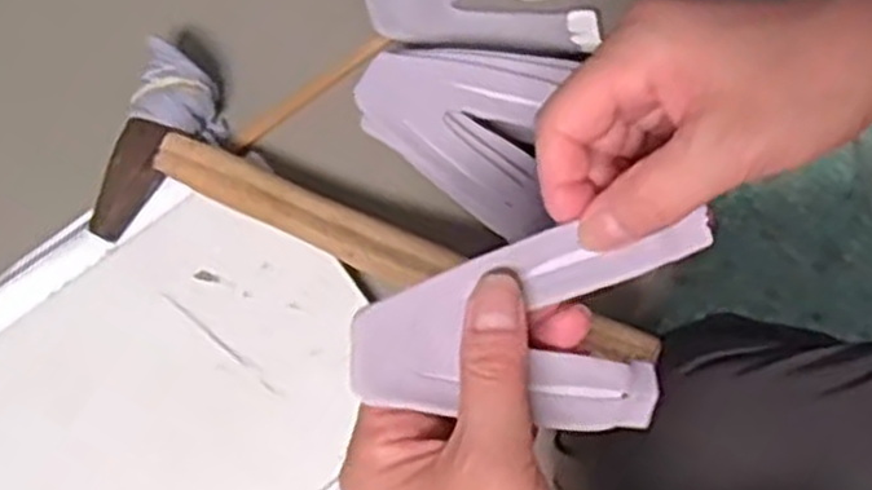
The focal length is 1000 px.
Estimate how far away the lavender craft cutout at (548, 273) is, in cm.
32.4
